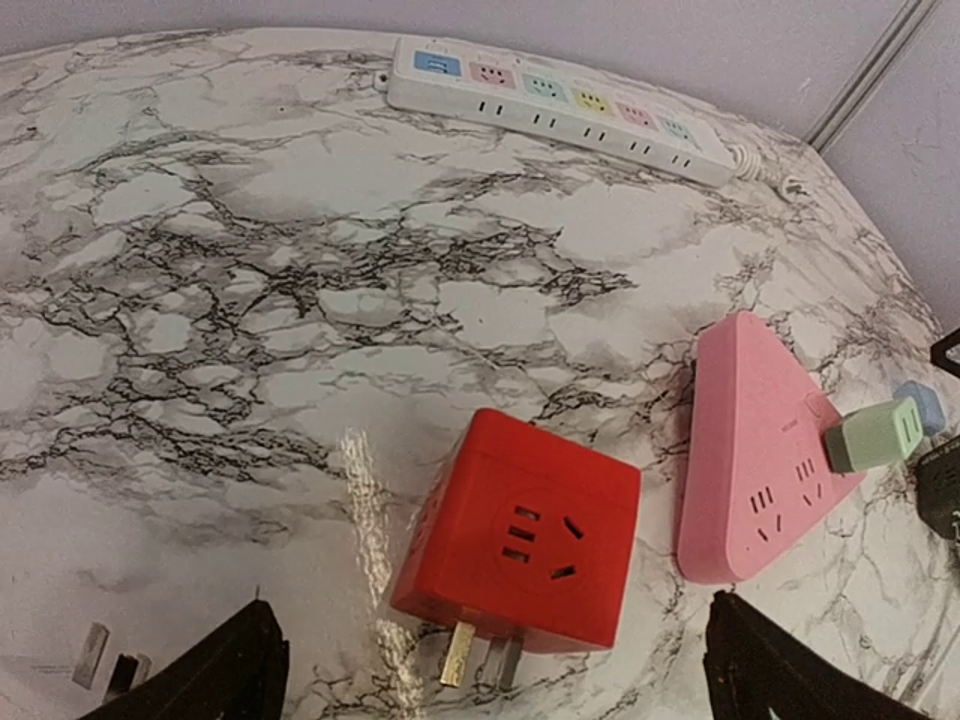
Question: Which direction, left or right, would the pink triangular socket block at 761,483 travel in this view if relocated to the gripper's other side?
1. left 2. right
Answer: 1

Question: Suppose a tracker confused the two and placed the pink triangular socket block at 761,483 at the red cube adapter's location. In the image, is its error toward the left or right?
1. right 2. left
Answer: 2

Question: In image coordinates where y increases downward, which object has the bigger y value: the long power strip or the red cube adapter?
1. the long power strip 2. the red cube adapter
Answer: 2

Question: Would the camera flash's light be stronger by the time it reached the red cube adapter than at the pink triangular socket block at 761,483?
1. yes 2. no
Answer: 1

